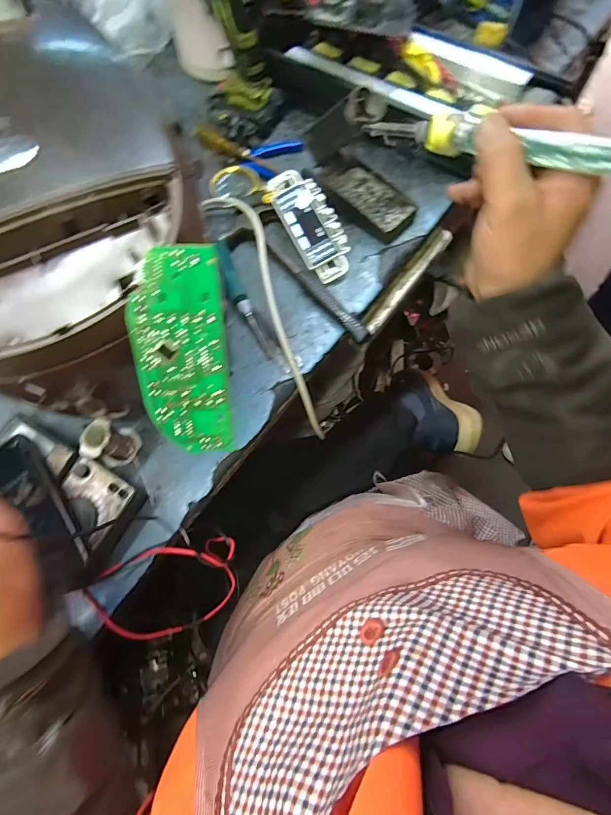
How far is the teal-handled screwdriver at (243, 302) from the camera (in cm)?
50.4
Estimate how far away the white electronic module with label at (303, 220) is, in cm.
52.3
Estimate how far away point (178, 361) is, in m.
0.285
